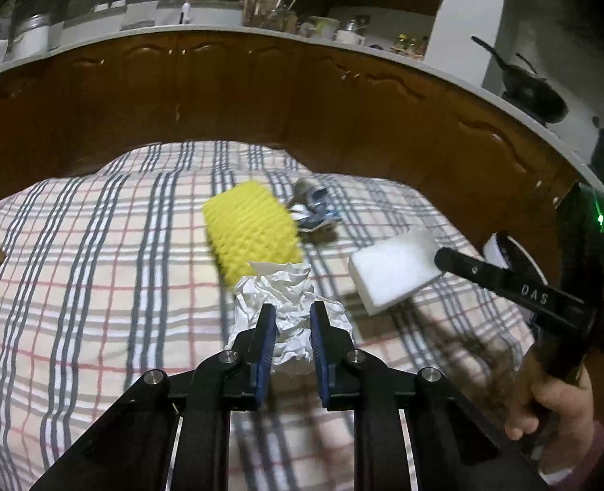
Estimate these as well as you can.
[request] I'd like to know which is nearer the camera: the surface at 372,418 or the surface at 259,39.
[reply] the surface at 372,418
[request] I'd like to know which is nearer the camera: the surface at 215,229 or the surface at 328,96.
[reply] the surface at 215,229
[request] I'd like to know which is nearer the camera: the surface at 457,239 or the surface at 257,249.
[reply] the surface at 257,249
